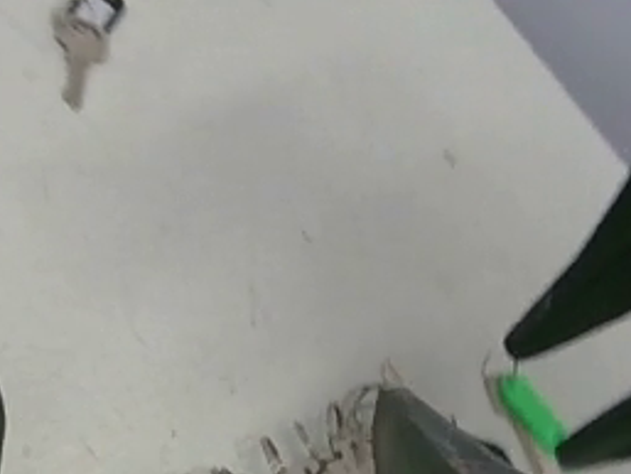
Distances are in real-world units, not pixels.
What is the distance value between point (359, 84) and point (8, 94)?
22.4cm

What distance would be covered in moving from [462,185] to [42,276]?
28.0 centimetres

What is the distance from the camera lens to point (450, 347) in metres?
0.475

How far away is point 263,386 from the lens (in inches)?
15.37

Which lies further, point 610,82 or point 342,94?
point 610,82

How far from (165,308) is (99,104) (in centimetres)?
10.3

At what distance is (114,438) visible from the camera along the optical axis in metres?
0.335

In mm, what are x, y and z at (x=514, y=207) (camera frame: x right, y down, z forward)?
(115, -16, 582)

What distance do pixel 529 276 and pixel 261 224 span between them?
181mm

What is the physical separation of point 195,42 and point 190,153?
0.076 meters

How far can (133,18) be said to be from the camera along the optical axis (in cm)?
47.1

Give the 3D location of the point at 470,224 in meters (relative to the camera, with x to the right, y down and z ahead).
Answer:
(0.083, -0.006, 0.544)

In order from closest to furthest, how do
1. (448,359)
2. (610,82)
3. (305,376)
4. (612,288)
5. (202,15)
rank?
(612,288) < (305,376) < (448,359) < (202,15) < (610,82)

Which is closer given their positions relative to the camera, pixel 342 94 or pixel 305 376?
pixel 305 376

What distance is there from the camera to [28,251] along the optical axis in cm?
35.7

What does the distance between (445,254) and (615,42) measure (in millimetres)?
307

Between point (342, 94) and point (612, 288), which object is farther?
point (342, 94)

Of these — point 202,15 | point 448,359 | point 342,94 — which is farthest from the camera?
point 342,94

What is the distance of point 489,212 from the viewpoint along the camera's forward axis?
563 millimetres

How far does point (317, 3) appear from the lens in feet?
1.895

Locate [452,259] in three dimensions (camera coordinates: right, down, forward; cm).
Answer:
(7.1, 1.2, 51.7)

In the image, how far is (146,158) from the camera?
42.3 cm

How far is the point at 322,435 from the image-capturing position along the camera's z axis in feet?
1.297
